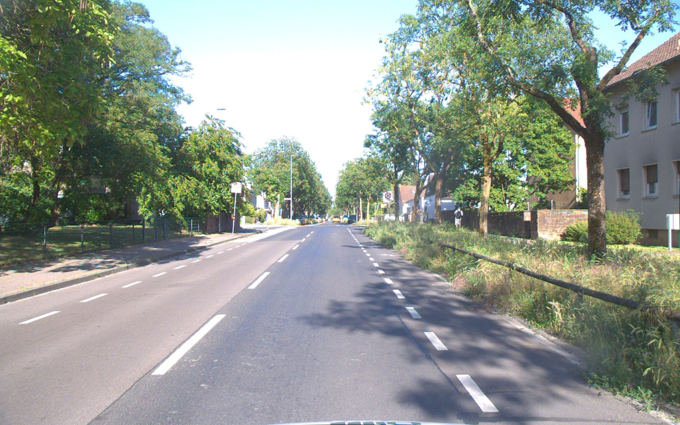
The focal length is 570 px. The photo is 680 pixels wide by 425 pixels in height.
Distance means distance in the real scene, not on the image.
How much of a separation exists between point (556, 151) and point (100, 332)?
126ft

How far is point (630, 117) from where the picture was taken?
1013 inches

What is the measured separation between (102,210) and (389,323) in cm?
3232

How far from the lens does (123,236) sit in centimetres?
2694

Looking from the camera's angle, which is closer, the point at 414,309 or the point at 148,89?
the point at 414,309

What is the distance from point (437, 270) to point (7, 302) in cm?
977

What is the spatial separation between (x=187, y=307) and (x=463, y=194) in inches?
1421

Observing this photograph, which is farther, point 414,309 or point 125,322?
point 414,309

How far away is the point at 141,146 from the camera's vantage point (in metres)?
21.2

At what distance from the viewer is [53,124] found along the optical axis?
1251 centimetres

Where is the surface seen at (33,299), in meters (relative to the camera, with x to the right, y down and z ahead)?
(-5.55, 1.53, 10.18)

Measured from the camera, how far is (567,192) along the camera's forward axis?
44553mm

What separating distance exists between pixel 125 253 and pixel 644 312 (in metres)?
18.0

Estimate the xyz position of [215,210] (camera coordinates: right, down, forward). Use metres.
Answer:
(-8.36, 0.12, 36.67)

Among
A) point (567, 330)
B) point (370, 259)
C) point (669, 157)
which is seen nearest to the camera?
point (567, 330)

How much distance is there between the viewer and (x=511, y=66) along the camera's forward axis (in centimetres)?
1284

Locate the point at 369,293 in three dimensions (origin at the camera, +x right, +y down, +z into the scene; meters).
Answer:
(0.44, 1.47, 10.40)

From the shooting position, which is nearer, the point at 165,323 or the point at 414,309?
the point at 165,323

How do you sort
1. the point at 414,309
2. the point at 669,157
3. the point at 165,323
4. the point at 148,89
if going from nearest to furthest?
1. the point at 165,323
2. the point at 414,309
3. the point at 669,157
4. the point at 148,89

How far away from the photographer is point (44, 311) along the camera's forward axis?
345 inches

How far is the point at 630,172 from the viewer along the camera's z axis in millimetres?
25708

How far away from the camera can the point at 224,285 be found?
37.1 feet

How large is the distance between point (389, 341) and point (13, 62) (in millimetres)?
8258
